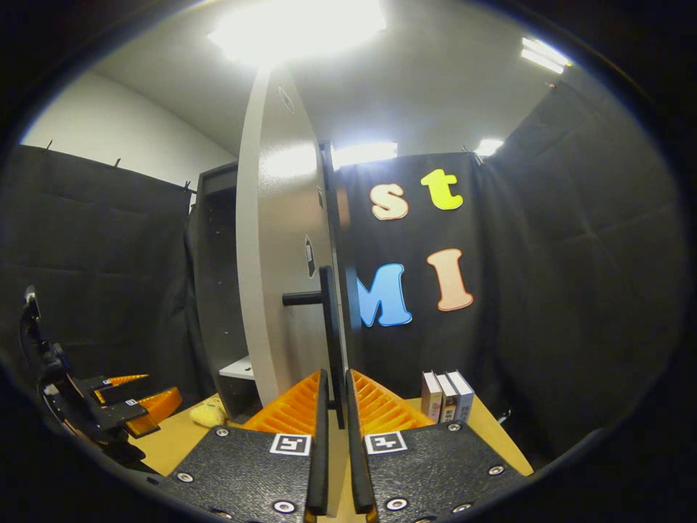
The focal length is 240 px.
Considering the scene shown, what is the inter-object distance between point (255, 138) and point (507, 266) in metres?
0.973

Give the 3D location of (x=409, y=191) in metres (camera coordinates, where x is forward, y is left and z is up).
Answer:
(1.029, -0.290, 0.375)

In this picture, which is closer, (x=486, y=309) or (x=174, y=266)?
(x=174, y=266)

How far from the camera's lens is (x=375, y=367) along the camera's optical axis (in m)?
0.869

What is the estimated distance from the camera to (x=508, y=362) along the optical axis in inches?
26.61

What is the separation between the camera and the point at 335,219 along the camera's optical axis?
44.0 cm

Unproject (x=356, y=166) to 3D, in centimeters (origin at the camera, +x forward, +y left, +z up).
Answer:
(110.4, -4.6, 55.2)

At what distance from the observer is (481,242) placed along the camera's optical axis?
0.914m

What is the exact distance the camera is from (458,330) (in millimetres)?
849

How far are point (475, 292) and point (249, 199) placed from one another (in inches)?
38.52

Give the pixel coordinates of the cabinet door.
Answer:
(280,254)

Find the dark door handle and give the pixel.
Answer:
(327, 319)

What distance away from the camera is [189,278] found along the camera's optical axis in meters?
0.547

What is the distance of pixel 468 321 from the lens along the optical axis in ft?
2.787

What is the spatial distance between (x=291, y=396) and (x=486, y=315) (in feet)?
3.226

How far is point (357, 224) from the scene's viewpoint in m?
1.024

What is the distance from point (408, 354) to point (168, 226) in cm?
100.5

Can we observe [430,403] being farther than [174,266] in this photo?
No

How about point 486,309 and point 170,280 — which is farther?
point 486,309
